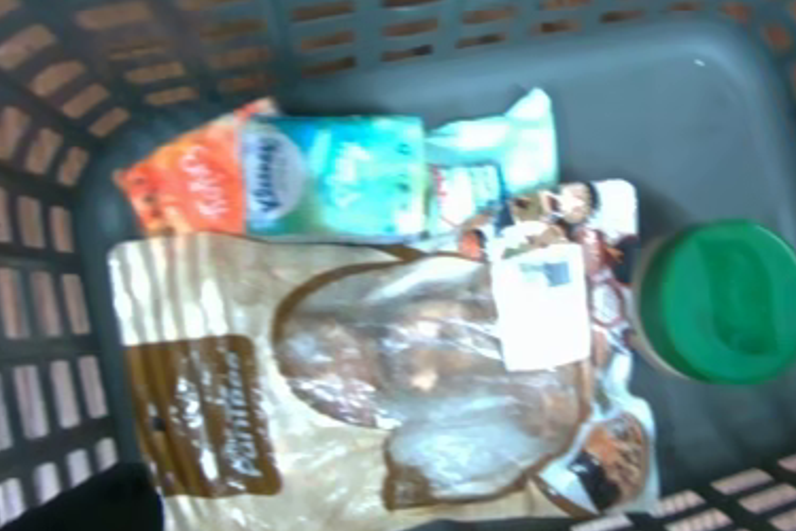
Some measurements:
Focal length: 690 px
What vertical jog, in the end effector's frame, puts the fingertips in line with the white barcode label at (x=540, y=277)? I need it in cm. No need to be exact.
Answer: down: 6 cm
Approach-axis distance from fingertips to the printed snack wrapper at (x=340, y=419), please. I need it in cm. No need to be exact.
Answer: 16 cm
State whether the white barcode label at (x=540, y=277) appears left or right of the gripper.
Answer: right
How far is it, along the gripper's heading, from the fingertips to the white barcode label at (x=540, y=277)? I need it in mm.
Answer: 189 mm
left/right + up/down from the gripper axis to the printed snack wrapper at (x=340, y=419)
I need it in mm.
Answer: left: 56 mm, down: 116 mm
